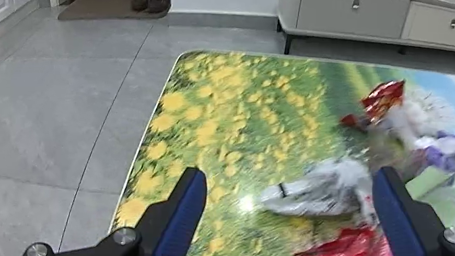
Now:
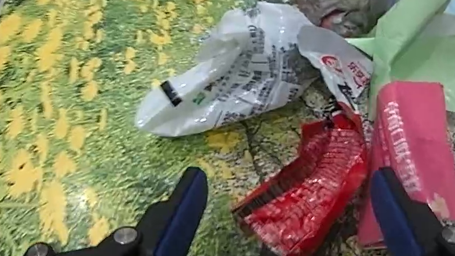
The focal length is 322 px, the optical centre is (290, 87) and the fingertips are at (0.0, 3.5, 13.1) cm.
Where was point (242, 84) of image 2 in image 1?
[320, 198]
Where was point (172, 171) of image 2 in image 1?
[268, 228]
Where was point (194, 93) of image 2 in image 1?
[294, 194]
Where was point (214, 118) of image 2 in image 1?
[300, 210]
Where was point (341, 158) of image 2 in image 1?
[356, 248]
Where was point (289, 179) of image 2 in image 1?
[327, 251]
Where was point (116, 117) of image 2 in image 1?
[244, 191]
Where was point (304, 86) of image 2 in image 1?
[352, 209]
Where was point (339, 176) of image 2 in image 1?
[351, 255]
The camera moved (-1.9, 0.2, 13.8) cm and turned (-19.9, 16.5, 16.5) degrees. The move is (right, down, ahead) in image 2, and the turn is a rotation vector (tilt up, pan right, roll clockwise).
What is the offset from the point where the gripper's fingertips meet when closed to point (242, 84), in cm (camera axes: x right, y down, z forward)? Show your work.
Match in image 1: (320, 198)
Lens distortion: small
With the camera's turn undone = (320, 198) rotated by (19.9, -16.5, -16.5) degrees = (241, 84)
Parallax in x = 241 - 242 = -1 px, too small to triangulate
Estimated depth: about 14.5 cm
Right of the camera = (x - centre x) * depth / focal length = (242 - 290) * 14.5 / 322 = -2.2 cm
Down from the camera = (y - centre y) * depth / focal length = (84 - 87) * 14.5 / 322 = -0.1 cm
From the fingertips = (right, down, depth) - fingertips = (-2.2, -0.1, 14.5) - (0.0, 3.5, 13.1) = (-2.2, -3.6, 1.4) cm
Between the fingers? no
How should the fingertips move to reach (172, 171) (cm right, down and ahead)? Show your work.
Match in image 1: (268, 228)
Lens distortion: too large to triangulate
Estimated depth: about 14.2 cm
Right of the camera: about -5.6 cm
Down from the camera: about 4.0 cm
From the fingertips = (right, down, depth) - fingertips = (-5.6, 4.0, 14.2) - (0.0, 3.5, 13.1) = (-5.6, 0.5, 1.1) cm
Between the fingers? no
